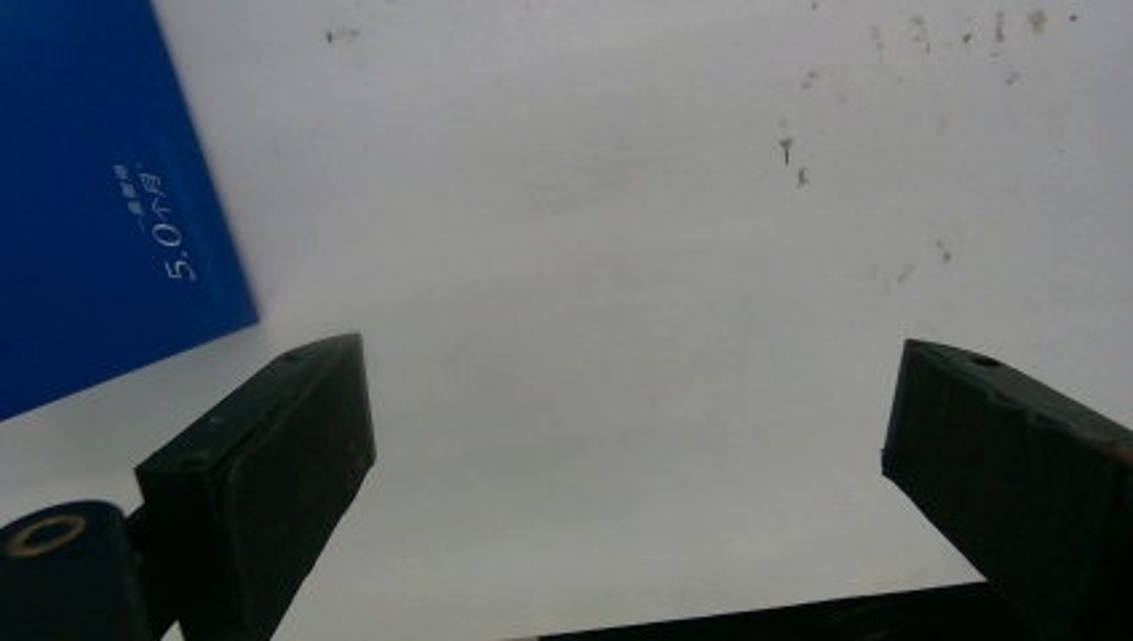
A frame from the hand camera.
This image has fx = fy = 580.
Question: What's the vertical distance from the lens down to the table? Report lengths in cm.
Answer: roughly 19 cm

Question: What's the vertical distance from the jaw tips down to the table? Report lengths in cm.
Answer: roughly 8 cm

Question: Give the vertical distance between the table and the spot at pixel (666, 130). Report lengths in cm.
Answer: roughly 0 cm

